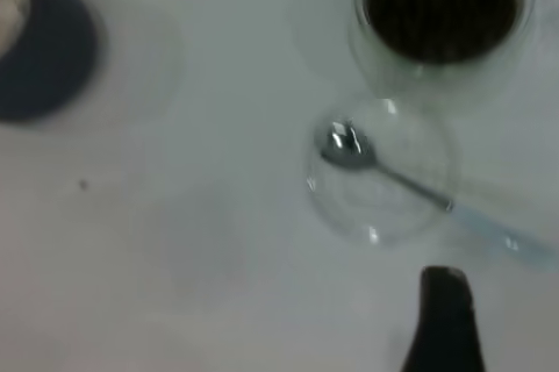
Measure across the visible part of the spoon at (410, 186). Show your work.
Actual size ~ 14.2 cm
Opposite edges: (319, 129), (531, 263)
Size in pixels = sqrt((531 - 319)**2 + (263 - 129)**2) = 251 px
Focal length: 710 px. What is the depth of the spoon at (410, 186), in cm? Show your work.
Distance from the camera = focal length * actual size / size in pixels = 710 * 14.2 / 251 = 40.2 cm
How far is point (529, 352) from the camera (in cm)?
38.2
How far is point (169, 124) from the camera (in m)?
0.427
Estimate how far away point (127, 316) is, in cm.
40.1
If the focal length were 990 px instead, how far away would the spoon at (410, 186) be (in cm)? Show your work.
Distance from the camera = focal length * actual size / size in pixels = 990 * 14.2 / 251 = 56.0 cm
